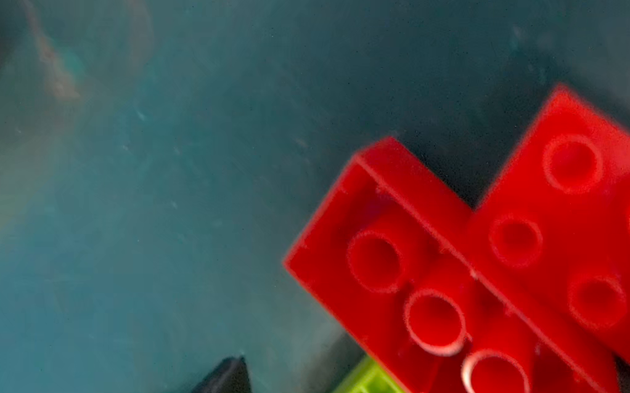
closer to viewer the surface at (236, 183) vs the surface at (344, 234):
the surface at (344, 234)
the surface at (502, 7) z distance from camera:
78 mm
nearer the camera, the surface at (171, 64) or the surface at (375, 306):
the surface at (375, 306)
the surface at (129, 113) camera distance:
145 mm
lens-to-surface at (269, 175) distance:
124 mm
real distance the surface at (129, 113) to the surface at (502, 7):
117 mm
